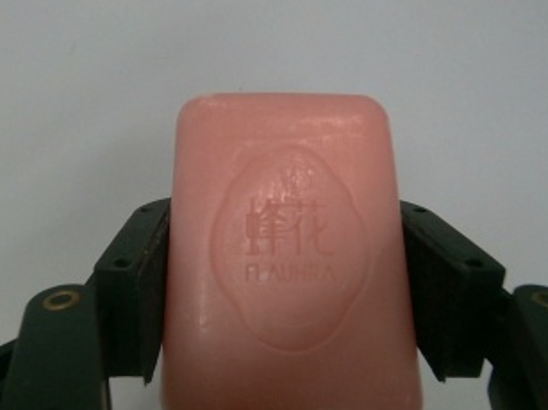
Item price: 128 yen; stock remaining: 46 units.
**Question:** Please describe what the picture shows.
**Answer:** A pink bar of soap with an embossed emblem is positioned between two dark gripper fingers against a plain, pale grey background.

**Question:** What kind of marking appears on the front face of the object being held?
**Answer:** Embossed characters inside an oval-like outline

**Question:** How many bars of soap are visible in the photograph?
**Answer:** There is one bar of soap visible.

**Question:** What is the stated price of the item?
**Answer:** 128 yen

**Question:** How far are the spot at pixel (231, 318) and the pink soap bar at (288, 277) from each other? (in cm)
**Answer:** 1.3

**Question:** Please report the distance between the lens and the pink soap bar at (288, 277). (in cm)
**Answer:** 7.1

